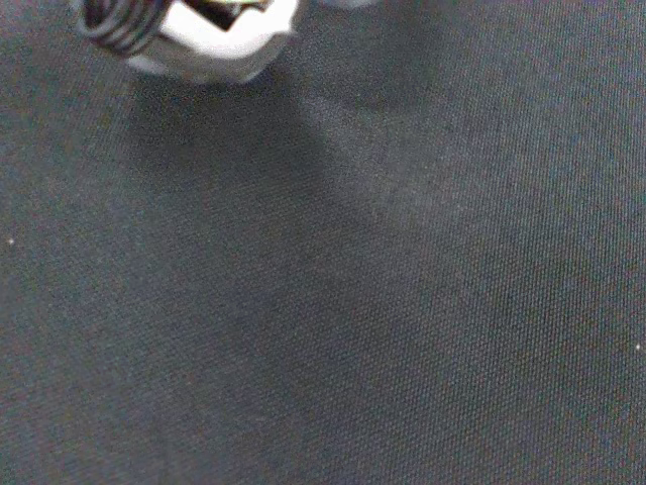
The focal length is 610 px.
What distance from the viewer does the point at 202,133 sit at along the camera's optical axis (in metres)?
0.13

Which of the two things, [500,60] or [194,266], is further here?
[500,60]

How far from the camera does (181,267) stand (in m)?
0.12

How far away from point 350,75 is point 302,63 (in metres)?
0.01

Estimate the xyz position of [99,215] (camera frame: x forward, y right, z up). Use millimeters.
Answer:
(118, -43, 5)

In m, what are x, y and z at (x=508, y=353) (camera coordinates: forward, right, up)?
(0.118, 0.035, -0.021)

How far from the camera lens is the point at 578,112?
0.14 meters

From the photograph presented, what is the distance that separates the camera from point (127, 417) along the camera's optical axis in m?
0.11

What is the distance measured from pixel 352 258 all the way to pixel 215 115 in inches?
1.64

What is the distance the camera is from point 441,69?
0.14 m

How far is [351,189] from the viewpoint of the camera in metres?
0.13

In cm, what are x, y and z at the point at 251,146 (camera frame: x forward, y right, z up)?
(12.7, -1.5, 2.0)

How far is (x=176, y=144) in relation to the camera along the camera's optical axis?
125mm

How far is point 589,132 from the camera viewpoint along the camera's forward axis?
13.8 cm

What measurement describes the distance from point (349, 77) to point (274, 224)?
0.128 feet

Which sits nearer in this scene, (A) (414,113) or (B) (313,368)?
(B) (313,368)

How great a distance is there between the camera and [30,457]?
103mm

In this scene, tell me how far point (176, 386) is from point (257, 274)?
0.03 metres

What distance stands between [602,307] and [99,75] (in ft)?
0.37

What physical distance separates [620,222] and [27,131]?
0.401 ft

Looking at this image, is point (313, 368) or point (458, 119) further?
point (458, 119)
